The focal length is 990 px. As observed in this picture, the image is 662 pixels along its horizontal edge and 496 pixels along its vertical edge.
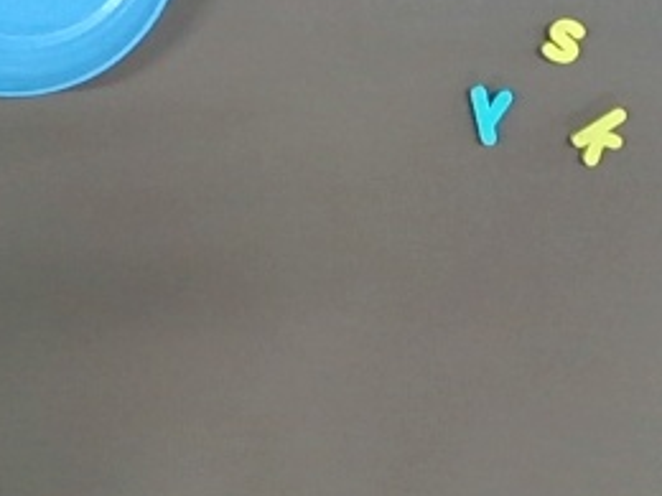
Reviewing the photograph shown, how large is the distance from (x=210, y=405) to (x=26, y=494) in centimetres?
13.6

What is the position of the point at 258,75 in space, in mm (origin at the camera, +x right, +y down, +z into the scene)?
(-41, -98, 551)

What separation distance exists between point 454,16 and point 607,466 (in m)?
0.305

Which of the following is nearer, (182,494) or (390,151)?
(390,151)

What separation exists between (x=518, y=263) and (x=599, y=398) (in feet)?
0.348

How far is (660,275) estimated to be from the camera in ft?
1.959

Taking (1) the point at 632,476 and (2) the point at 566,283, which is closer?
(2) the point at 566,283

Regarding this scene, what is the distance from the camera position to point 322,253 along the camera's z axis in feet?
1.932

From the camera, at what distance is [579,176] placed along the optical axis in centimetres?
57.5

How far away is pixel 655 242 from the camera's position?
590 mm

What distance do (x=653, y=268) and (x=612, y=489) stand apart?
0.152m

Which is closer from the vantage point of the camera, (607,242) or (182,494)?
(607,242)

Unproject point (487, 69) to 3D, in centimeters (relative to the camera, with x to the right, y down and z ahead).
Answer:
(8.8, -10.1, 55.2)

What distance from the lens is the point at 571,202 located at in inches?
22.84

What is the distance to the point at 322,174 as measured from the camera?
1.876 ft

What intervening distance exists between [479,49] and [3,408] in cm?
36.4

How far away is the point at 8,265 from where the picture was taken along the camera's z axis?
1.930ft

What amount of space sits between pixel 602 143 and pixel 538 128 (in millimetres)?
37

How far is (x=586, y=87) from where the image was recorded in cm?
55.7

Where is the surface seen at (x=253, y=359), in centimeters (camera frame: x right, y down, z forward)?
(-4.8, 6.8, 61.2)

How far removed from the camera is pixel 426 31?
544 millimetres
